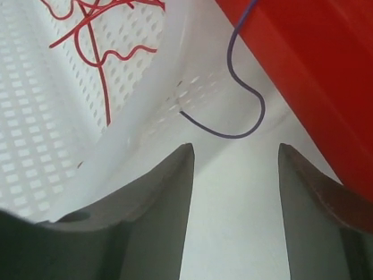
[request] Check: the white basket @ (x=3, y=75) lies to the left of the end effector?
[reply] Yes
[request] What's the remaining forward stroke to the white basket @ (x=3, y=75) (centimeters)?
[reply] Something like 15.4 centimetres.
